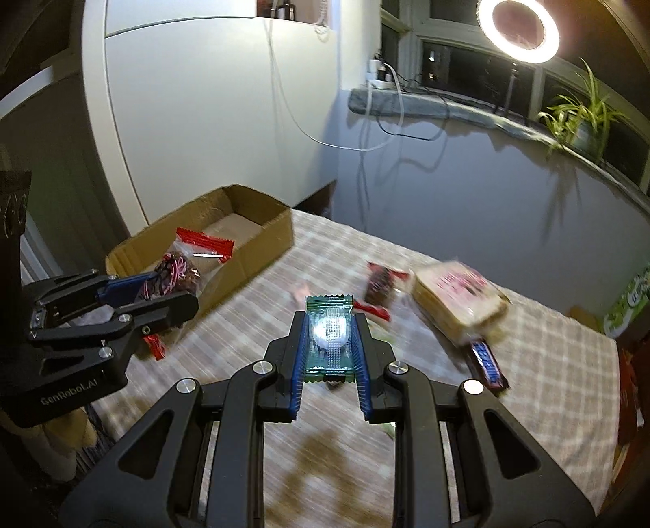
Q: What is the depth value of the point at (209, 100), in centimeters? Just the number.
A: 35.7
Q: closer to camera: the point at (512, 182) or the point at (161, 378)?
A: point at (161, 378)
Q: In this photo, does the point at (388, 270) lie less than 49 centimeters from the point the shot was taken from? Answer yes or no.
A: Yes.
